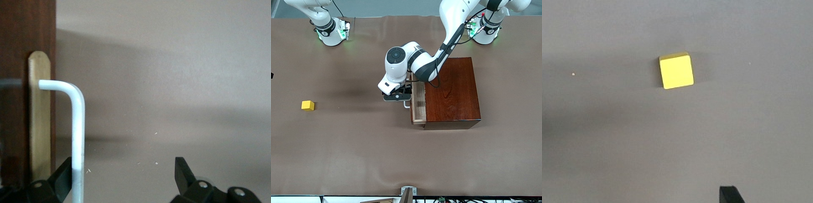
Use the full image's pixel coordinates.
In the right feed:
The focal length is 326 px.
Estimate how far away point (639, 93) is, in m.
0.59
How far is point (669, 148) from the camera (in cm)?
60.7
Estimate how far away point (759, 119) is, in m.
0.59
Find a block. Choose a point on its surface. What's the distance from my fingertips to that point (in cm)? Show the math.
Where the fingertips would meet: pixel (624, 193), depth ≈ 16.4 cm
Block: pixel (675, 71), depth ≈ 53.1 cm
Forward = object depth - fingertip depth = 53.1 - 16.4 = 36.7 cm
Right of the fingertips ≈ 6.0 cm
Down from the fingertips ≈ -6.5 cm
Distance = √(forward² + right² + down²) = √(36.7² + 6.0² + (-6.5)²) = 37.8 cm
